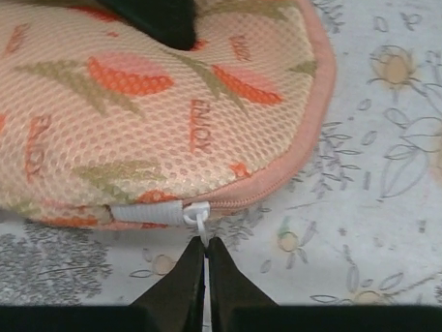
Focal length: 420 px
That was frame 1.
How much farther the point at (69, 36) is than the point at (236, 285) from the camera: 6.0 cm.
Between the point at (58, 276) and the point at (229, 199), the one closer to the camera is the point at (229, 199).
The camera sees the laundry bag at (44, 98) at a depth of 14.3 cm.
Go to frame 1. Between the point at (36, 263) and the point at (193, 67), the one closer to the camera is the point at (193, 67).
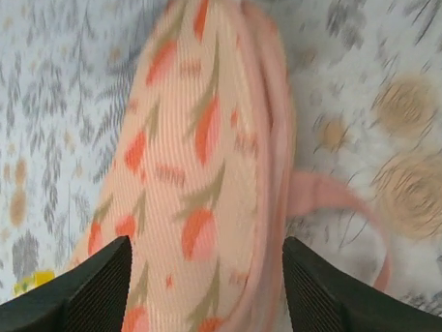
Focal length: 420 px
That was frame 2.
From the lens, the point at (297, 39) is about 24.4 cm away.
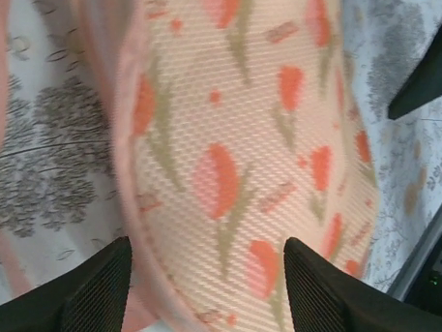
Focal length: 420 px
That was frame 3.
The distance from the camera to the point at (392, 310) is 8.1 cm.
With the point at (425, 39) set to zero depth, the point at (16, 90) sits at -30.7 cm.
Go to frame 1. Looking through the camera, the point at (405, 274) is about 16.5 cm away.
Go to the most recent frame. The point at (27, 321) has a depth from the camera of 7.2 cm.
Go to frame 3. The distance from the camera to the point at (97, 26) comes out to 14.8 cm.
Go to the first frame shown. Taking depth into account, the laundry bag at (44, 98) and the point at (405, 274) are 15.2 cm apart.
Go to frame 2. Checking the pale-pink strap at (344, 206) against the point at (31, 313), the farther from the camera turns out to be the pale-pink strap at (344, 206).
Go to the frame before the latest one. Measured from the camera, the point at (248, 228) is 16.3 cm away.
